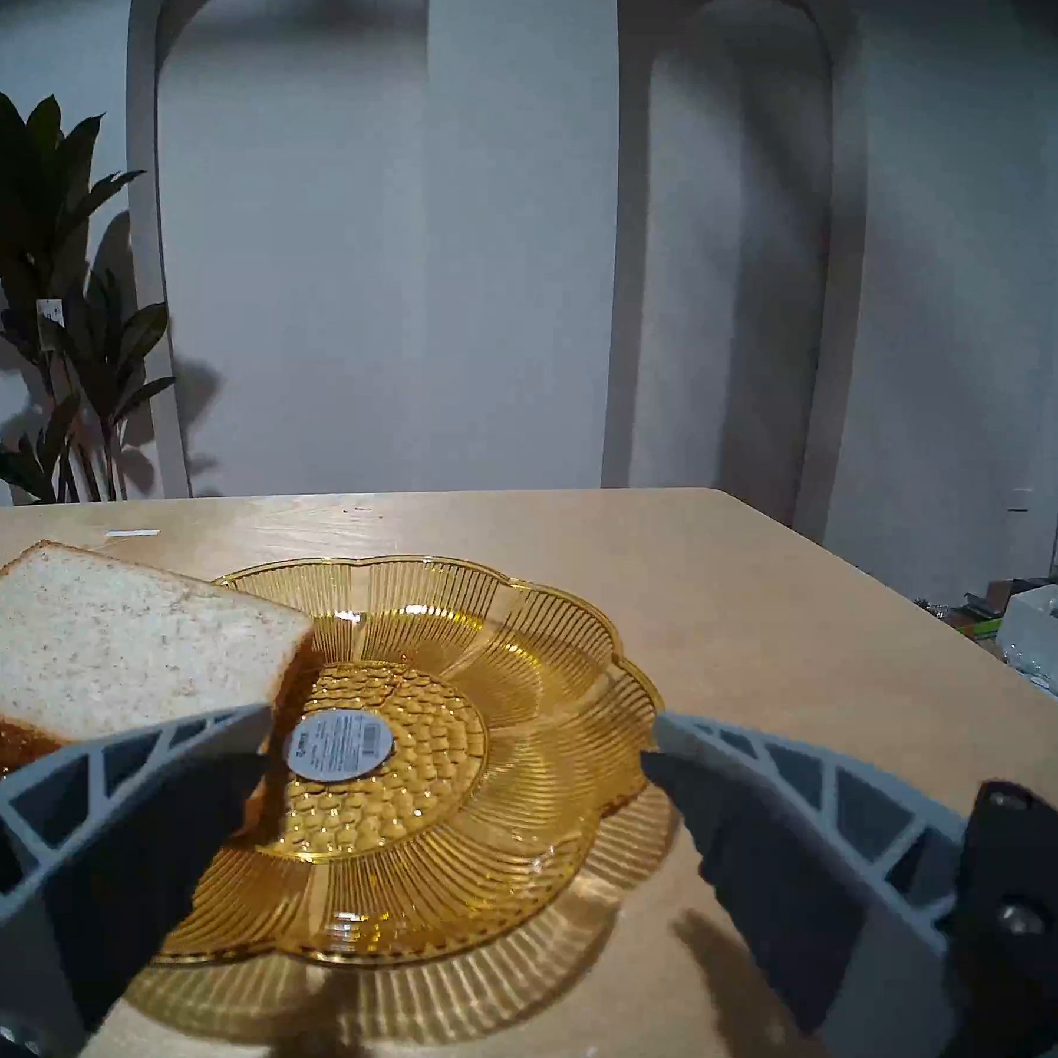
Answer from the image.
Horizontally speaking, does the round label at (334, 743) need to move left or right to be in the middle of the image?
right
Which horizontal direction must the bread itself travel to be centred in the picture?
right
Considering the gripper fingers open to 7.4 cm, is the round label too wide to fit between them?
nope
which way does the bread need to move to get to the amber dish at (512, 702)? left or right?
right
